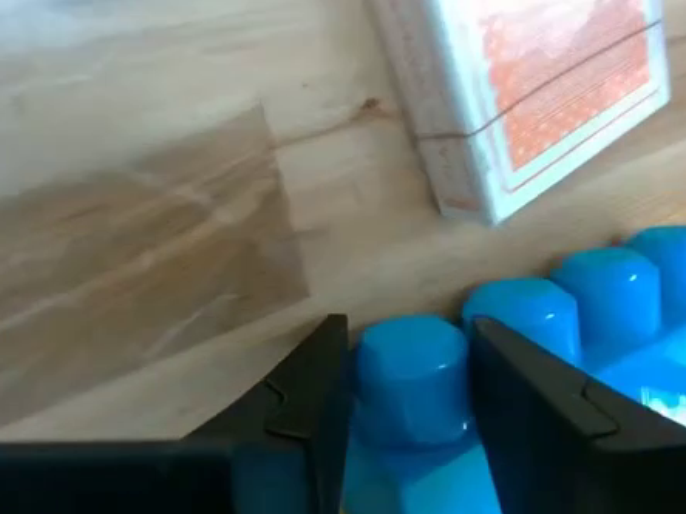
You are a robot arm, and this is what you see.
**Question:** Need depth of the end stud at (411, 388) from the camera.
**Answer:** I'd estimate 9.2cm.

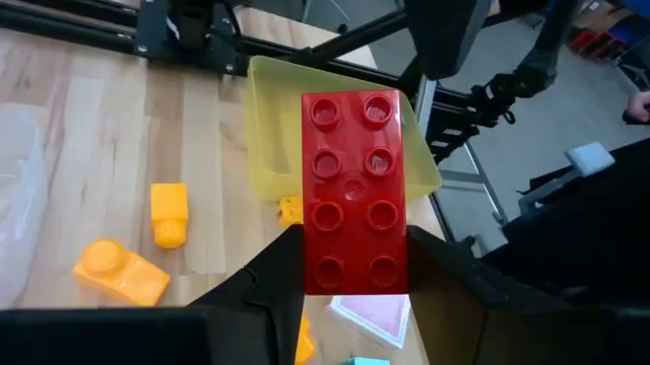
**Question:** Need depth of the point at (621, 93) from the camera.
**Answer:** I'd estimate 460.4cm.

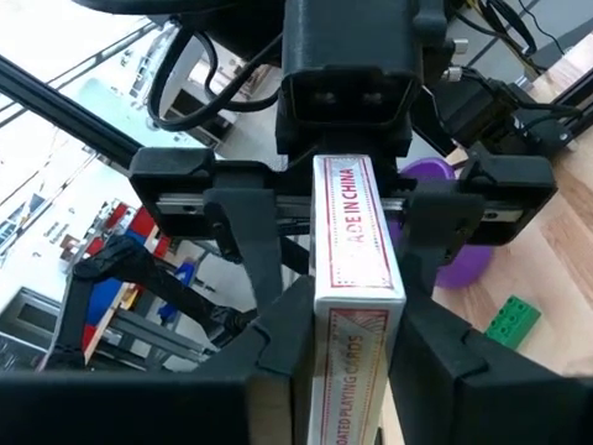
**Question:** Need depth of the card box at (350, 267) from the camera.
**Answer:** I'd estimate 8.9cm.

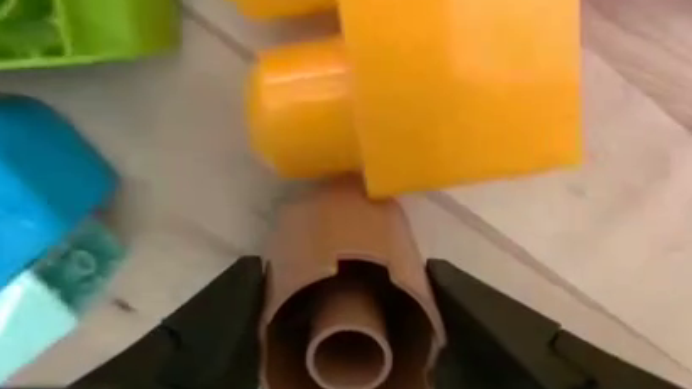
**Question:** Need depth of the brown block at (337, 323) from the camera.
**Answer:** I'd estimate 8.4cm.

